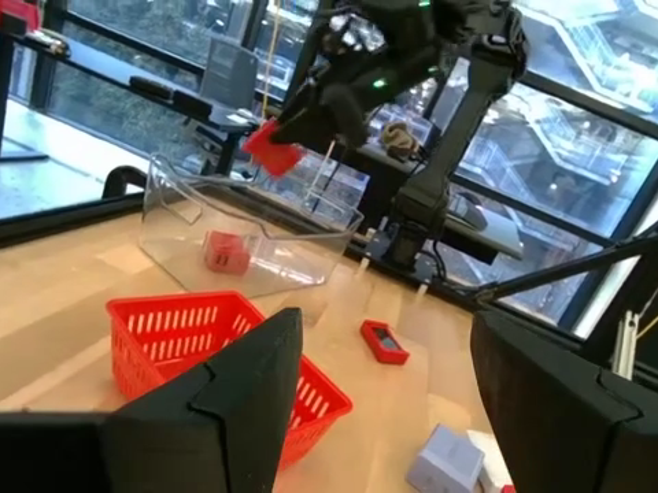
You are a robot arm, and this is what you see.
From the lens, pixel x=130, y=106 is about 3.530 meters away.
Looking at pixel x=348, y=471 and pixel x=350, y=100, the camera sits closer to pixel x=348, y=471.
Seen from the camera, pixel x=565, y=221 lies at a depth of 3.160 meters.
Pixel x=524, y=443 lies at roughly 0.079 meters from the camera.
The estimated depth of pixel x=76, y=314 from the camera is 0.376 meters.
